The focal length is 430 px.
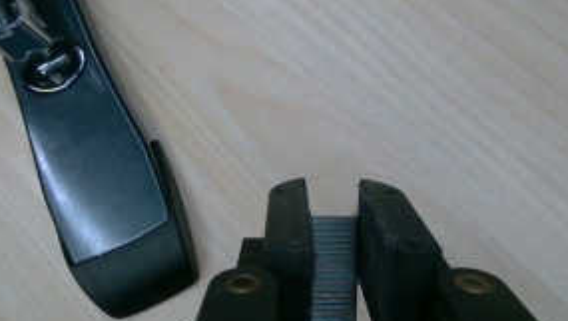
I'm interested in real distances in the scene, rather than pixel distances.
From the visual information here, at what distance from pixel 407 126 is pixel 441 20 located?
5.2cm

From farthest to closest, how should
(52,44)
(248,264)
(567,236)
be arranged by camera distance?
(52,44) → (567,236) → (248,264)

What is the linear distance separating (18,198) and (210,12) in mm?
121

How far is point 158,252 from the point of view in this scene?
168mm

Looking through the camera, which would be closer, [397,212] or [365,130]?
[397,212]

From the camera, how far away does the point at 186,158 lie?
191mm

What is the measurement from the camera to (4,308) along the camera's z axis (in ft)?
0.599

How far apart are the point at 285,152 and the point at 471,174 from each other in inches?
3.07

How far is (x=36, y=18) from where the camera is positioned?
7.12 inches

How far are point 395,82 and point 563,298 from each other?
110 mm

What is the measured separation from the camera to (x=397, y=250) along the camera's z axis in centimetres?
7.3

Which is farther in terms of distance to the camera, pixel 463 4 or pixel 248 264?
pixel 463 4

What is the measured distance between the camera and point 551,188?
0.173 m

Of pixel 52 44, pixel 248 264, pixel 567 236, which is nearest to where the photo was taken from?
pixel 248 264

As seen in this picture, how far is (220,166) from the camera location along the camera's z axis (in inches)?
7.42

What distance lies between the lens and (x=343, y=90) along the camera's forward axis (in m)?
0.192

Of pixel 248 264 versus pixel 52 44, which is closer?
pixel 248 264

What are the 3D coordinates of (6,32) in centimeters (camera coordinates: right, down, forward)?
(-10.6, -4.9, 17.2)

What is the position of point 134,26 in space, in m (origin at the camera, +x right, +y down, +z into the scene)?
(-0.070, -0.063, 0.210)

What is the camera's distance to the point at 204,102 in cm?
19.7

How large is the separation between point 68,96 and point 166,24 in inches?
2.20

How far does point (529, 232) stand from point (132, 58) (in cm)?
18.8

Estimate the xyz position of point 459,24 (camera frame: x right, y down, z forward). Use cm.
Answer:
(7.8, -6.0, 19.5)
